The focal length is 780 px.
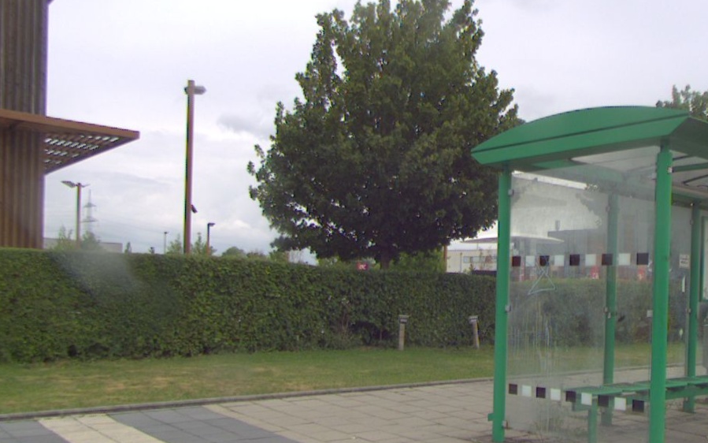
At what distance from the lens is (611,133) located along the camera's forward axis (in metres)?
5.45

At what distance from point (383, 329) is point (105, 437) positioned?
8240 millimetres

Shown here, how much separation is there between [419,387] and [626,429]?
2899 millimetres

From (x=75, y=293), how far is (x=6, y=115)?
5.97 meters

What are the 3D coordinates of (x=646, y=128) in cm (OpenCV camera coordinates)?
(199, -61, 523)

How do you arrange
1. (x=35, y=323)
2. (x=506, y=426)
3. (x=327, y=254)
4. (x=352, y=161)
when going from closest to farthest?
(x=506, y=426)
(x=35, y=323)
(x=352, y=161)
(x=327, y=254)

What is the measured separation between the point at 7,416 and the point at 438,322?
28.6ft

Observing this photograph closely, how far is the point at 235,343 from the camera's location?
11.9 m

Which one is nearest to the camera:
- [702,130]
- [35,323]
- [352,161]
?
[702,130]

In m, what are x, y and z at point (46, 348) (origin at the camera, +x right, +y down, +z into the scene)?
(-3.95, 1.59, 10.42)

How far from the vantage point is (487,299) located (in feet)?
48.9

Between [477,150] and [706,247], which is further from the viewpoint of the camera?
[706,247]

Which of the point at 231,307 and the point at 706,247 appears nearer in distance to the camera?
the point at 706,247

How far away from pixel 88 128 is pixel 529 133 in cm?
1184

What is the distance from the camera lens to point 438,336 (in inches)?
557

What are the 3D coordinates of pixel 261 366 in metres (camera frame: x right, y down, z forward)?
(-1.17, 1.80, 10.06)

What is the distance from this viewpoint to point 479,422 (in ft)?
23.1

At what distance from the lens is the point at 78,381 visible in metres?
8.68

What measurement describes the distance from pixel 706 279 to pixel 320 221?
8053mm

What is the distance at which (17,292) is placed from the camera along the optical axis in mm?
10203

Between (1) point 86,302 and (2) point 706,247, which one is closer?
(2) point 706,247

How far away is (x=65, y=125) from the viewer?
1592 cm

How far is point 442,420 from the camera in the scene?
715 centimetres
